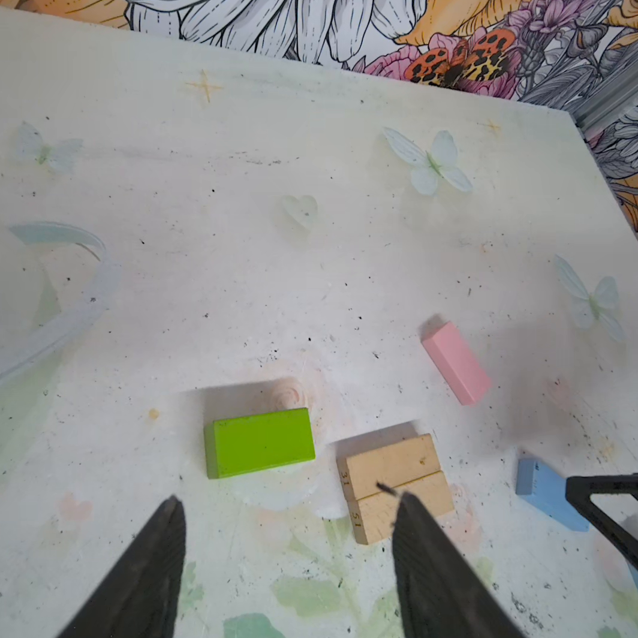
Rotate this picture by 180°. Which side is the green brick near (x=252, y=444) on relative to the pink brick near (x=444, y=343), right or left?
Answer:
right
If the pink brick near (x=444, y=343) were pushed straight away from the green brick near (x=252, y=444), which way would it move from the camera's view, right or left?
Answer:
right
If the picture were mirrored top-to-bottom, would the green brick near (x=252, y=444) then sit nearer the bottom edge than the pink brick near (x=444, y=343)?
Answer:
no
